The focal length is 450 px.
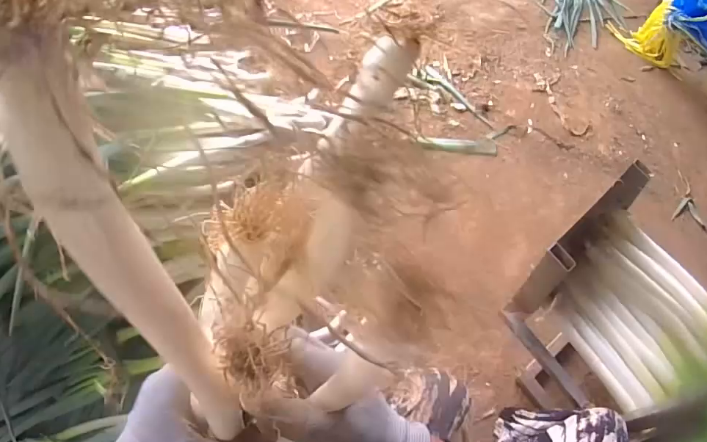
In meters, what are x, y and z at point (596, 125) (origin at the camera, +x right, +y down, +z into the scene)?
(0.694, -0.291, 1.137)

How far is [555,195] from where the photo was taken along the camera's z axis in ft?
3.276

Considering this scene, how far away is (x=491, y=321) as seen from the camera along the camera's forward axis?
850 mm

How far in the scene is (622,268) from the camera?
2.120ft

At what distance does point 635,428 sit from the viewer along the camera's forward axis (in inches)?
21.78

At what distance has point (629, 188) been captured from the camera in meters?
0.628

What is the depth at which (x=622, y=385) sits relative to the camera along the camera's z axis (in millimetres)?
586

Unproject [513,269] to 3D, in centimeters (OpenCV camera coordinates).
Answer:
(34.1, 9.4, 91.3)

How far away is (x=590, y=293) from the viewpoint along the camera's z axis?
657 mm

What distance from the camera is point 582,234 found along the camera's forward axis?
67.7 centimetres

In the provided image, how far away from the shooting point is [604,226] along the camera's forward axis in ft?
2.199
